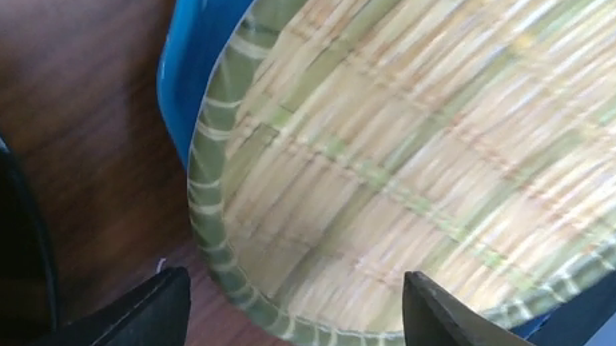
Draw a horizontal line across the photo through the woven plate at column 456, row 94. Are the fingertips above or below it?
below
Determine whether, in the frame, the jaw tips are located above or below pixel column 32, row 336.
above
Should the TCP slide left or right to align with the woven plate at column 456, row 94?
right
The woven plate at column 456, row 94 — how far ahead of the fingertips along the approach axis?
about 3.5 centimetres
